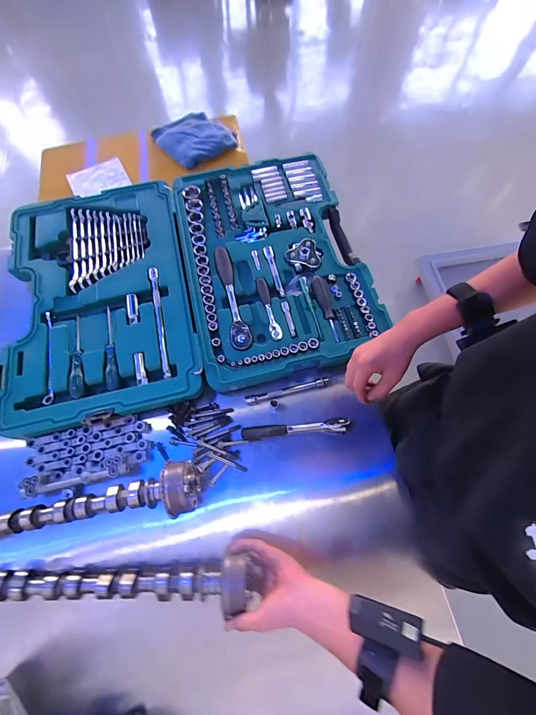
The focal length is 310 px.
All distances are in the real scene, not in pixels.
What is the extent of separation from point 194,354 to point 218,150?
63.8cm

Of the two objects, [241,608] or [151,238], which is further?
[151,238]

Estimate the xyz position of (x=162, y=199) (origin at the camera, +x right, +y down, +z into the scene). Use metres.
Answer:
(-0.252, -0.376, 0.739)

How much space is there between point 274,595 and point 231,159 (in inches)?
39.99

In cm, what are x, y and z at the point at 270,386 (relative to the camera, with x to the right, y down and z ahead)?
(0.2, 5.5, 60.7)

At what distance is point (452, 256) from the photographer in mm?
1376

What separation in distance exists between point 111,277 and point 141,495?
1.475 feet

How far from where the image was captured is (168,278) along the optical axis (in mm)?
657

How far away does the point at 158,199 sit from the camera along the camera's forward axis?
74.0 centimetres

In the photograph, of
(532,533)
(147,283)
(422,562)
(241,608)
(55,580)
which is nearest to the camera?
(532,533)

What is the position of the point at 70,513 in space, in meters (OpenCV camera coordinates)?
(-0.320, 0.251, 0.502)

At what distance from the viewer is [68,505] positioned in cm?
50.8

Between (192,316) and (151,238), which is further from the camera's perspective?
(151,238)

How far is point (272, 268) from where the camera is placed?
66.7 cm

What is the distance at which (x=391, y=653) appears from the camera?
316mm

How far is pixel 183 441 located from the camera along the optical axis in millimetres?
585

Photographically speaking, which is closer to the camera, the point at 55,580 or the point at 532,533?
the point at 532,533

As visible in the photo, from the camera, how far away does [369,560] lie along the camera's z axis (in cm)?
74.9

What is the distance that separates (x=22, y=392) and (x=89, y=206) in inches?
17.90

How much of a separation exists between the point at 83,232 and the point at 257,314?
1.532 feet

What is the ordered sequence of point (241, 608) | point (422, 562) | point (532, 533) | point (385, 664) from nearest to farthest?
point (532, 533) → point (385, 664) → point (241, 608) → point (422, 562)

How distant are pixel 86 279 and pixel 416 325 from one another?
653 mm

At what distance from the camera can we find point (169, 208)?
72.6 centimetres
